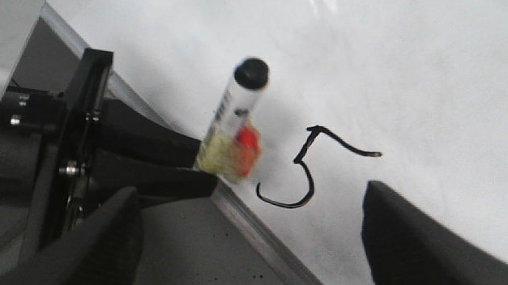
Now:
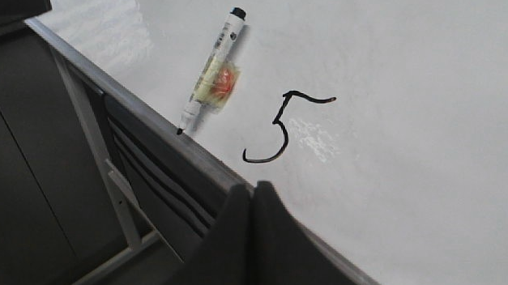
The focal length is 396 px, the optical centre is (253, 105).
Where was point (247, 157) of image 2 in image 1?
[261, 194]
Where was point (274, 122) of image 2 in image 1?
[295, 161]
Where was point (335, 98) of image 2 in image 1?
[381, 154]
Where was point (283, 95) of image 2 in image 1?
[308, 129]
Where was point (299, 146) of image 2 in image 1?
[328, 201]
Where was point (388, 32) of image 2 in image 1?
[469, 79]
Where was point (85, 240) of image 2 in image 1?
hidden
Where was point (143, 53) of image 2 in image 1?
[118, 15]
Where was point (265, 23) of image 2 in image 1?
[281, 15]
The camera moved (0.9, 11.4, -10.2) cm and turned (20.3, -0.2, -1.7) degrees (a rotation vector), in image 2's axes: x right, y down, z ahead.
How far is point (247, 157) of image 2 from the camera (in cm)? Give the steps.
Same point in image 1: (261, 194)
Lens distortion: small
Without the rotation = (261, 194) rotated by (-20.3, 0.2, 1.7) degrees = (258, 362)
Parallax in y = 362 - 157 = 205 px
Pixels from centre = 362 - 105 = 257 px
Depth = (focal length * move down - pixels from centre * move ahead) / parallax = (396 * 11.4 - 257 * (-10.2)) / 205 = (4514.4 - (-2621.4)) / 205 = 7135.8 / 205 = 34.8 cm
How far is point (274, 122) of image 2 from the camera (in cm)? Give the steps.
Same point in image 1: (295, 161)
Lens distortion: small
Without the rotation = (295, 161) rotated by (-20.3, 0.2, 1.7) degrees = (298, 320)
Parallax in y = 320 - 122 = 198 px
Pixels from centre = 320 - 105 = 215 px
Depth = (focal length * move down - pixels from centre * move ahead) / parallax = (396 * 11.4 - 215 * (-10.2)) / 198 = (4514.4 - (-2193)) / 198 = 6707.4 / 198 = 33.9 cm
